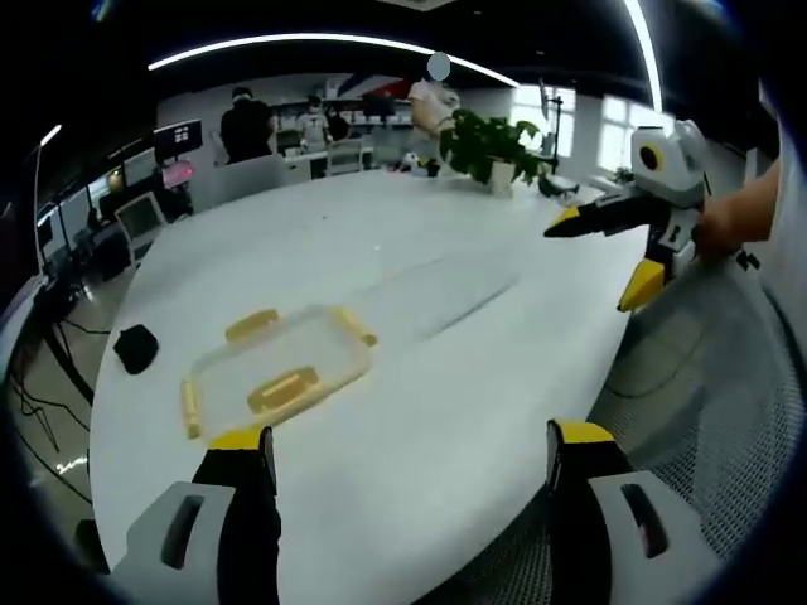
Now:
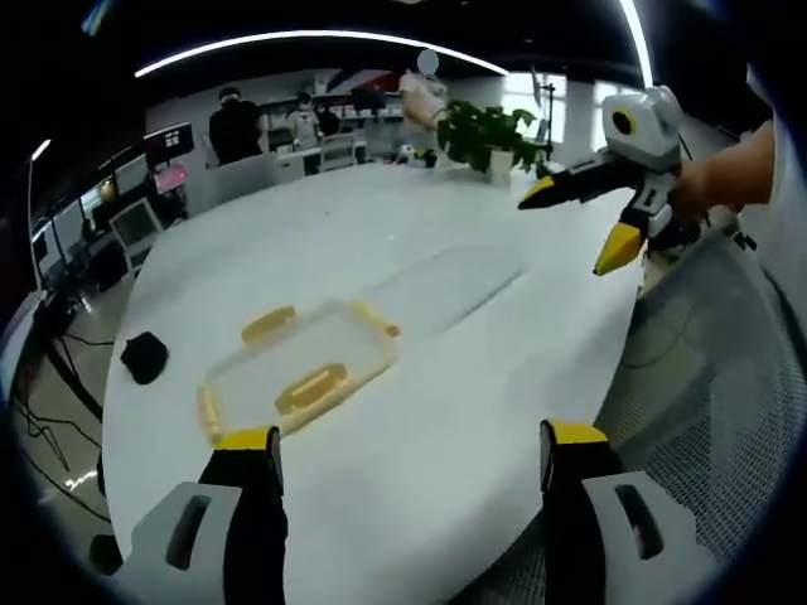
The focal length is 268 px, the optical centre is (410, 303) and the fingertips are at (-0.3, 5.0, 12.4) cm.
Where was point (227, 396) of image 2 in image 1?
[208, 390]
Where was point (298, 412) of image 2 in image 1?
[269, 412]
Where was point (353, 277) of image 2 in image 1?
[340, 283]
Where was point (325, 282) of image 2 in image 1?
[313, 287]
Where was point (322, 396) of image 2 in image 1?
[293, 398]
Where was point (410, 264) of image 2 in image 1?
[398, 271]
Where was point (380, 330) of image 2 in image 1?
[357, 338]
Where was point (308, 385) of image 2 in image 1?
[277, 387]
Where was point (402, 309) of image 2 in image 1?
[384, 317]
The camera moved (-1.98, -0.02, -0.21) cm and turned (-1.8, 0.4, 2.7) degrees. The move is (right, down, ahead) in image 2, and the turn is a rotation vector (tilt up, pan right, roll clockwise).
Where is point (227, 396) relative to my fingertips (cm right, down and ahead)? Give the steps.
Match in image 1: (208, 390)
Lens distortion: too large to triangulate
Estimated depth ≈ 19.2 cm
Right of the camera ≈ -16.7 cm
Down from the camera ≈ 8.5 cm
From the fingertips = (right, down, depth) − fingertips = (-16.7, 8.5, 19.2) − (-0.3, 5.0, 12.4) = (-16.4, 3.5, 6.8) cm
Is that point where the fingertips would close? no
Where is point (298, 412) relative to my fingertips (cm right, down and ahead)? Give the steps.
Match in image 1: (269, 412)
Lens distortion: too large to triangulate
Estimated depth ≈ 17.3 cm
Right of the camera ≈ -8.2 cm
Down from the camera ≈ 8.0 cm
From the fingertips = (right, down, depth) − fingertips = (-8.2, 8.0, 17.3) − (-0.3, 5.0, 12.4) = (-7.9, 3.0, 4.9) cm
Is that point where the fingertips would close? no
